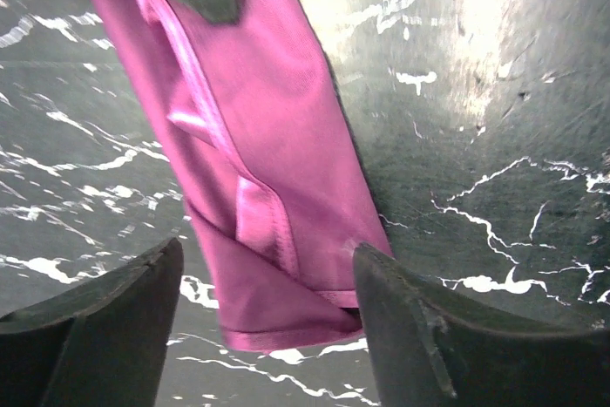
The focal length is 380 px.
### hmm, the purple cloth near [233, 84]... left of my hand or right?
[A] left [B] right
A

### How far forward is the purple cloth, measured from the fingertips along where the gripper points?
[A] 6.0 centimeters [B] 3.6 centimeters
A

